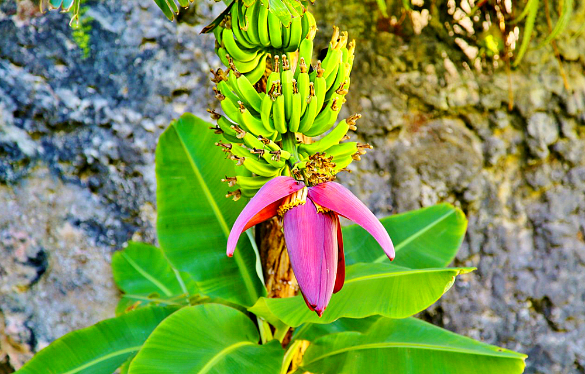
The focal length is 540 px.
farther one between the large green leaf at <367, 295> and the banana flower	the large green leaf
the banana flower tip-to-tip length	28.0 centimeters
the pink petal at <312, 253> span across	9.0 centimeters
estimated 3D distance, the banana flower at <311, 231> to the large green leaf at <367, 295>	28.4 centimeters
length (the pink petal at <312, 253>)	21.5 centimeters
